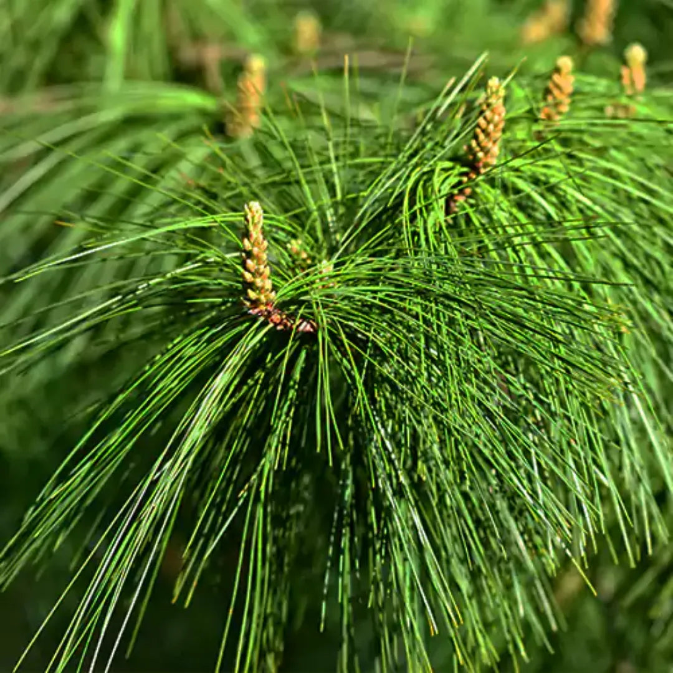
estimated width of the elongated candle spike located at column 248, row 98:
0.014m
length (the elongated candle spike located at column 248, row 98):
0.047m
